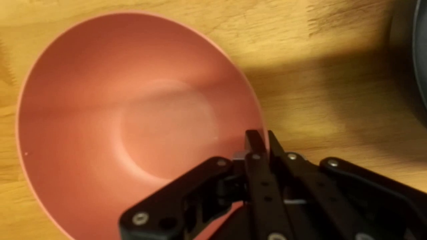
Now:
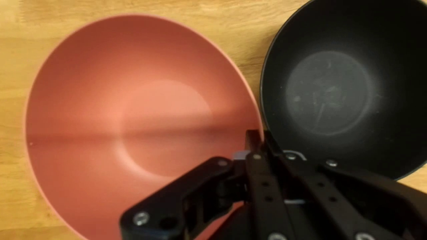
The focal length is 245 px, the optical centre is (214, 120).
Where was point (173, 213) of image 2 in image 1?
on the gripper
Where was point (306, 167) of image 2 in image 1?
on the gripper
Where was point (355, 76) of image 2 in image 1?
out of view
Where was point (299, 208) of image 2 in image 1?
on the gripper
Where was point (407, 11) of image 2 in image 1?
out of view
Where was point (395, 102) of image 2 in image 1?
out of view
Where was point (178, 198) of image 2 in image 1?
on the gripper
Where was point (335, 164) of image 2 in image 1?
on the gripper
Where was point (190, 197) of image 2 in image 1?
on the gripper
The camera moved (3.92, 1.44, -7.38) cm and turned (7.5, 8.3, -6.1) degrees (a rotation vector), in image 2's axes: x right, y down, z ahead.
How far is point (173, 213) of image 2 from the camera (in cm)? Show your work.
In image 1: it moves with the camera, so can't triangulate
Depth ≈ 8.8 cm
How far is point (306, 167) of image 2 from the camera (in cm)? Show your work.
In image 1: it moves with the camera, so can't triangulate
Depth ≈ 11.6 cm
